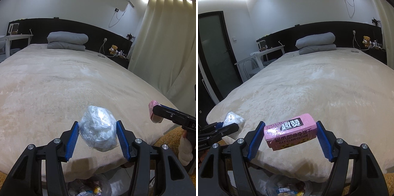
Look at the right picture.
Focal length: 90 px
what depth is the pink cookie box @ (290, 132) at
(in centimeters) 10.1 centimeters from the camera.
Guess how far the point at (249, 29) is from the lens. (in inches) Close to 64.1 inches.
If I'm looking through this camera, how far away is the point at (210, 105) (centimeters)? Somewhere near 86.8 centimeters.
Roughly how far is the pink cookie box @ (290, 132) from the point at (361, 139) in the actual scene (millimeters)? About 211 millimeters apart.
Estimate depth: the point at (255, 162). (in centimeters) Close to 24.3 centimeters.
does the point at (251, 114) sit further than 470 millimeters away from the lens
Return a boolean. false
